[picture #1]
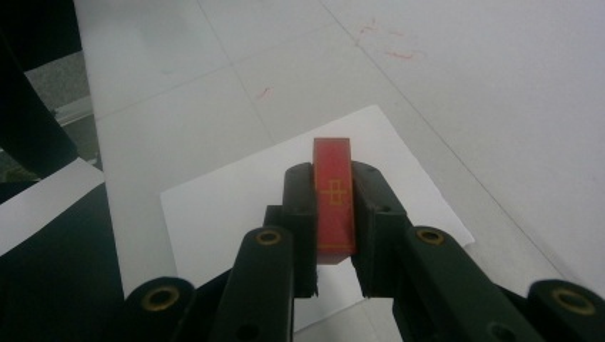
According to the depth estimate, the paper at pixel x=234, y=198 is 18.0 centimetres from the camera.
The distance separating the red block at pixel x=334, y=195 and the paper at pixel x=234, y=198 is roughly 10.2 centimetres.
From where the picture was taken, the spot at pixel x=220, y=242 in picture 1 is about 16.9 centimetres away.
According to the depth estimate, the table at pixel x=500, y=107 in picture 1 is 19.5 centimetres from the camera.
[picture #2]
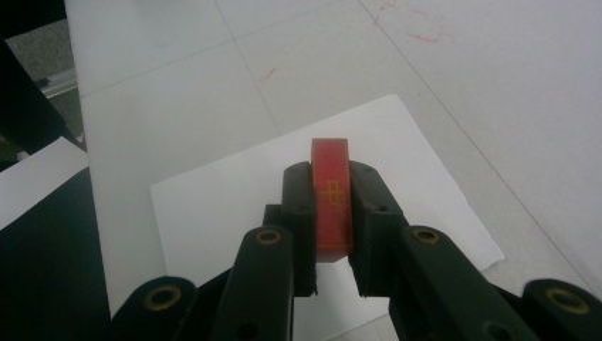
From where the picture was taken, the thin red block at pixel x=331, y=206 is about 8.9 centimetres away.
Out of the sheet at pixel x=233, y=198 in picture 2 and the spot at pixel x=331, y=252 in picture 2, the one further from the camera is the sheet at pixel x=233, y=198 in picture 2.
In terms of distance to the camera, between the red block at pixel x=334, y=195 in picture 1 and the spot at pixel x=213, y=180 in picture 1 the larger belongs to the spot at pixel x=213, y=180 in picture 1.
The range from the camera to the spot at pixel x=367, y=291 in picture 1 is 7.7 centimetres.
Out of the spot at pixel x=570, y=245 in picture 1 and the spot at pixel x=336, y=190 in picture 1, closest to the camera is the spot at pixel x=336, y=190 in picture 1.
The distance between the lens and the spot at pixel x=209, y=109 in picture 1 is 21.6 centimetres.
